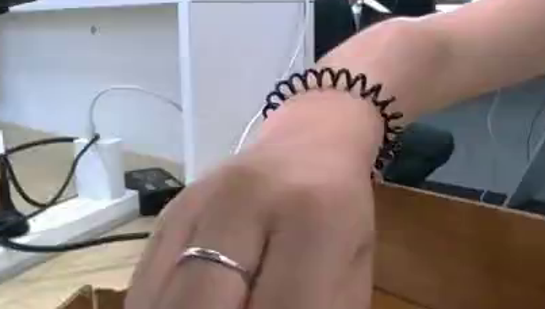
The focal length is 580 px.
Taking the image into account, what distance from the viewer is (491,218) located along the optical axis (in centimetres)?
25.9

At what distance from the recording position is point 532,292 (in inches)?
10.01

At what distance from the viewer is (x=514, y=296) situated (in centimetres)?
25.9

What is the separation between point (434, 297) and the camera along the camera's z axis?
0.920ft
